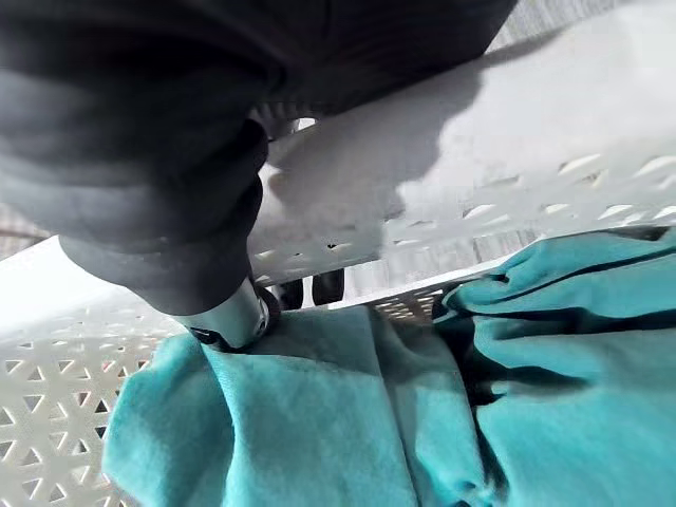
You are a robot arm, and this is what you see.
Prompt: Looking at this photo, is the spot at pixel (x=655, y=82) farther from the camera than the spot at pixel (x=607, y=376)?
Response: no

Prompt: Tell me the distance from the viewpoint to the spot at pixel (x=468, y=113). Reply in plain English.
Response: The range from the camera to the spot at pixel (x=468, y=113) is 0.073 m.

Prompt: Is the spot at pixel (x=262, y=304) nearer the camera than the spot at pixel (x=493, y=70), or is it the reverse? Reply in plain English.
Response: Of the spot at pixel (x=262, y=304) and the spot at pixel (x=493, y=70), the shallower in depth is the spot at pixel (x=493, y=70).

